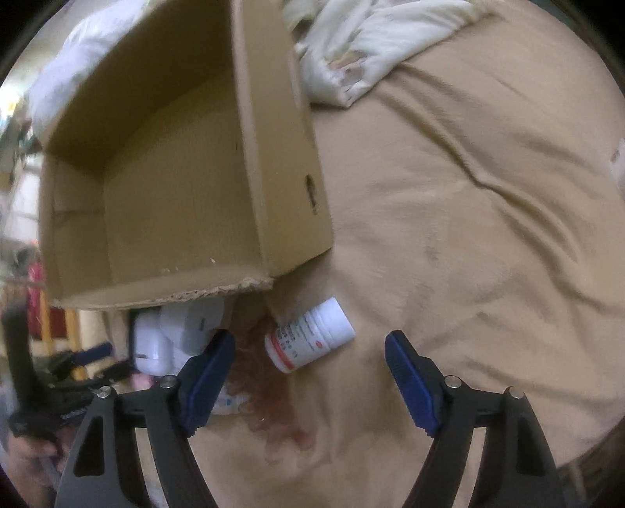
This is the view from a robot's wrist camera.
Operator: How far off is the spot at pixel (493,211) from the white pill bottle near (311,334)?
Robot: roughly 136 millimetres
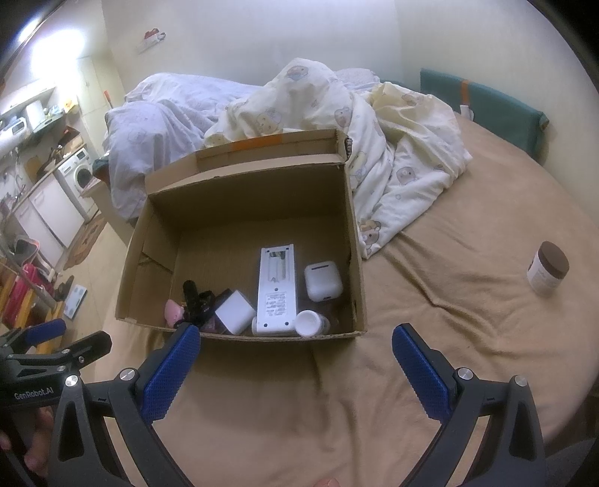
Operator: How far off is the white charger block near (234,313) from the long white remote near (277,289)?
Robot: roughly 63 millimetres
